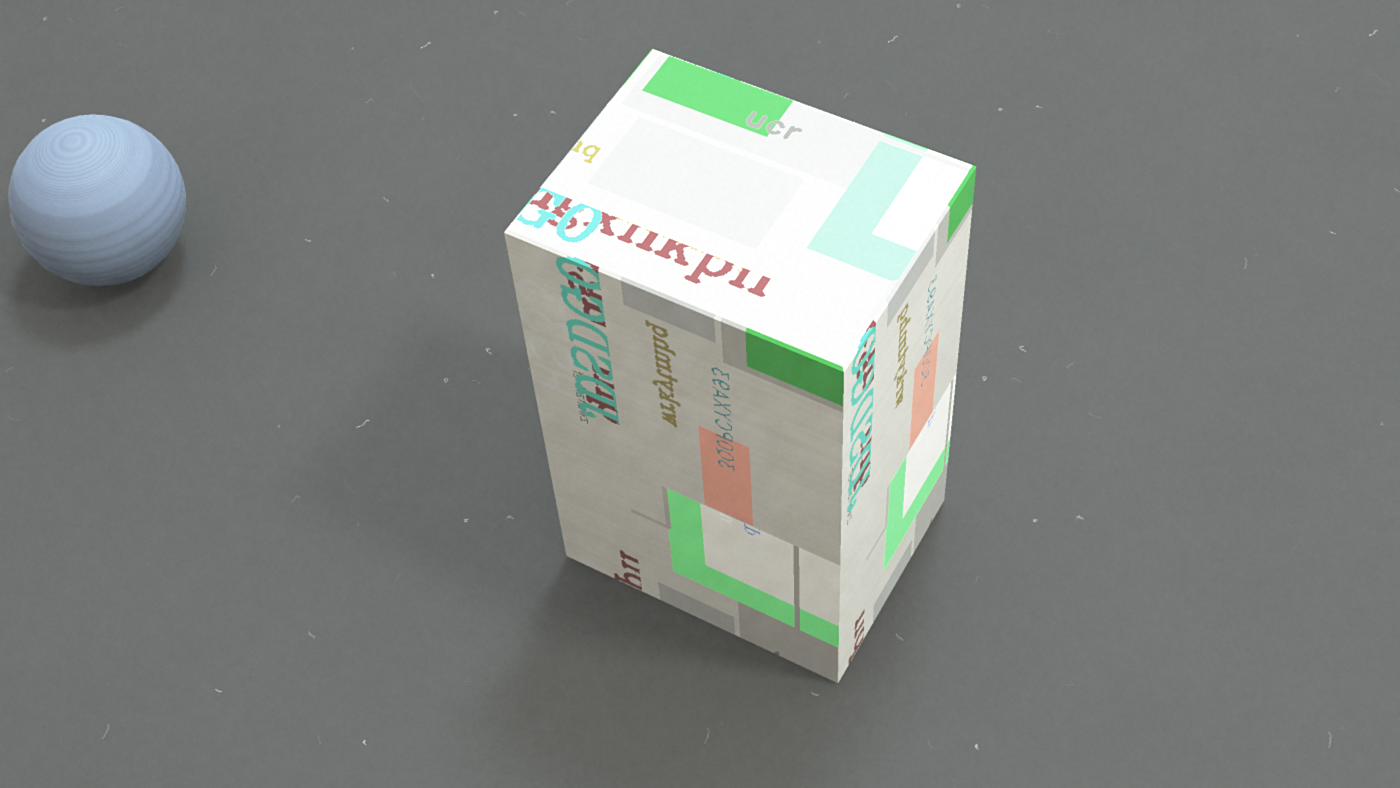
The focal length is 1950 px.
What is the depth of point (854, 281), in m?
0.458
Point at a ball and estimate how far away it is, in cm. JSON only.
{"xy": [97, 200], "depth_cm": 62.4}
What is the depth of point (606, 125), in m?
0.492
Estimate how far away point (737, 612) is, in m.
0.561
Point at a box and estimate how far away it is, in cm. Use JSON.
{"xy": [745, 353], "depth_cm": 45.8}
